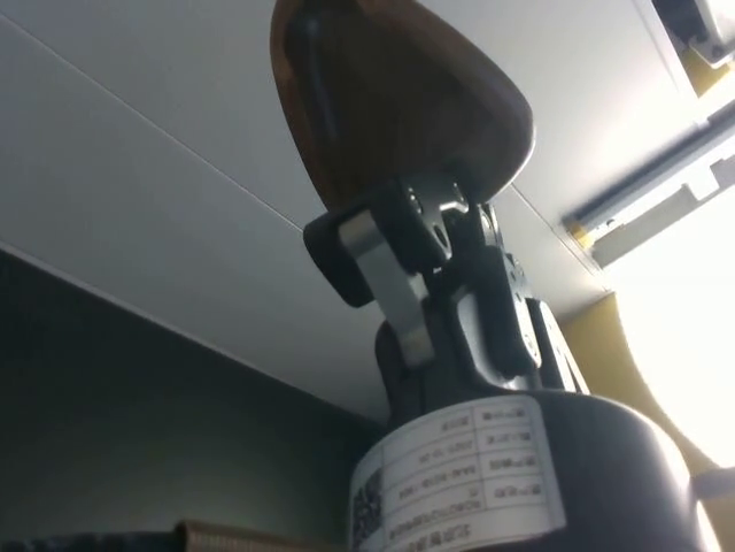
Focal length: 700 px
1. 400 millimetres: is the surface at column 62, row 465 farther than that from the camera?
yes
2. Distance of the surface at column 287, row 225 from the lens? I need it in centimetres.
I'd estimate 81.2 centimetres.
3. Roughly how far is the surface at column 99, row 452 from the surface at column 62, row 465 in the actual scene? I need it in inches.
Roughly 1.9 inches in a straight line.
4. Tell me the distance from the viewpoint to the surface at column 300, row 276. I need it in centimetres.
Roughly 88.9 centimetres from the viewpoint.
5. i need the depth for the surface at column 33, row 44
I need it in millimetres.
Maybe 597 millimetres.
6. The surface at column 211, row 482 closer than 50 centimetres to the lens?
no
